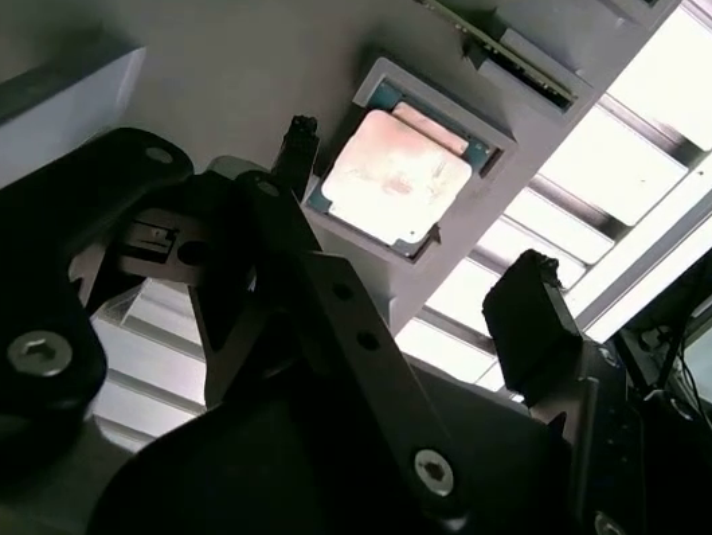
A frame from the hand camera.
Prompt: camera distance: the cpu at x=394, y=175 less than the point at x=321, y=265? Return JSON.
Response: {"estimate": false}

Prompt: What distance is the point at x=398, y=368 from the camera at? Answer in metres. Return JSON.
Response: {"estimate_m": 0.076}

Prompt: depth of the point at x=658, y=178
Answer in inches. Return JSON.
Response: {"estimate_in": 8.0}

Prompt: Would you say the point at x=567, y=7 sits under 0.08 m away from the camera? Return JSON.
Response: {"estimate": false}

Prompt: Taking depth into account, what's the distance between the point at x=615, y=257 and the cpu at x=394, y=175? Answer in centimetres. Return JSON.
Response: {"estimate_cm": 11.1}

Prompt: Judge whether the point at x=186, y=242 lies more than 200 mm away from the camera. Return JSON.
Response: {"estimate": false}

